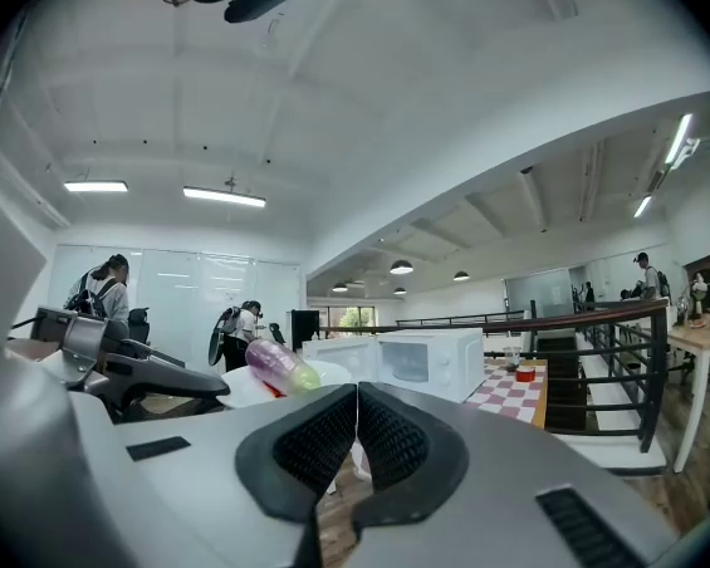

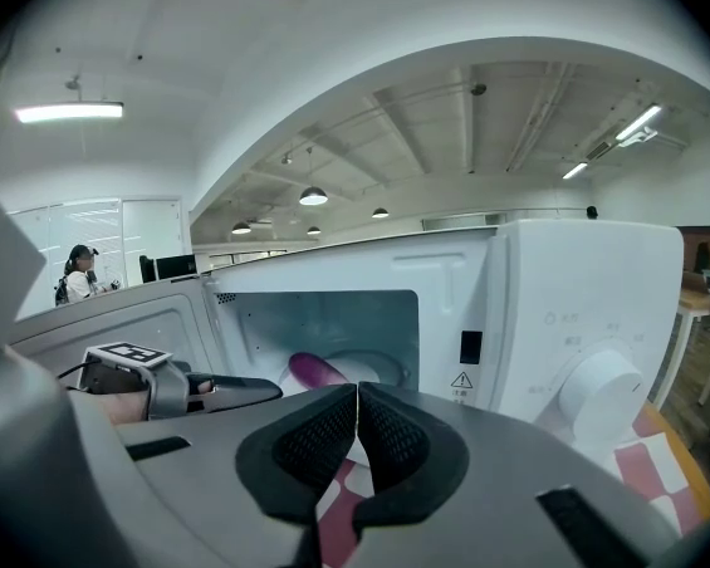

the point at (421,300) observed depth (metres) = 0.1
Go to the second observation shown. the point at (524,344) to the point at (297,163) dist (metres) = 4.7
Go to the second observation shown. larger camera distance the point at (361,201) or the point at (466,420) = point at (361,201)
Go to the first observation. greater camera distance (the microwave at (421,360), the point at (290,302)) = point at (290,302)
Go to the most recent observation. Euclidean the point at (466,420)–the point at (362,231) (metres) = 6.0
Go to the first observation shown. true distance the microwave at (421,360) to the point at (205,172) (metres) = 4.2
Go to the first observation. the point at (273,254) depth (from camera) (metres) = 3.9
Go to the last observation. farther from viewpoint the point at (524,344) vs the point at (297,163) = point at (297,163)
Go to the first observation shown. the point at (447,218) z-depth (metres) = 4.4
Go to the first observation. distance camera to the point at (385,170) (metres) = 2.3
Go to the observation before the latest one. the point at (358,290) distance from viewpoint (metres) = 6.6
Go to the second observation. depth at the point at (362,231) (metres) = 5.8
